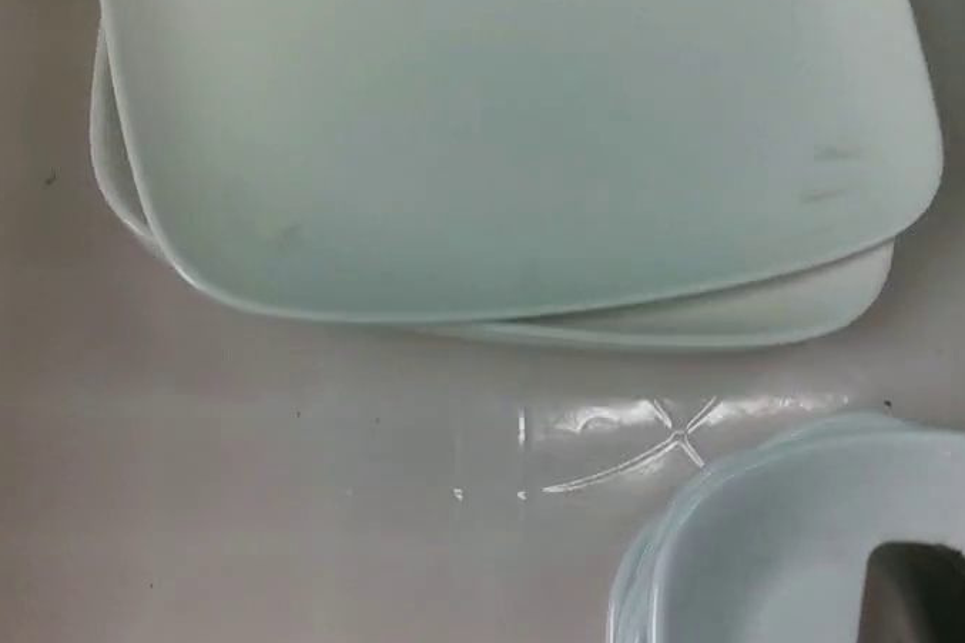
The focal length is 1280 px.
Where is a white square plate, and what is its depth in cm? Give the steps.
Pixel: (502, 36)
Edges: (96, 64), (925, 64)
Size in the image = 925 − 96 = 829 px
Real size ≈ 24.9 cm
Distance from the camera = focal length × real size / size in the image = 1280 × 24.9 / 829 = 38.4 cm
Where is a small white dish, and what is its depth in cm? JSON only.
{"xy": [770, 633], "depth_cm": 33.5}
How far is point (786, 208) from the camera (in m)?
0.389
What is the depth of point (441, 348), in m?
0.387
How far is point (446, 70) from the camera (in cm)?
39.4
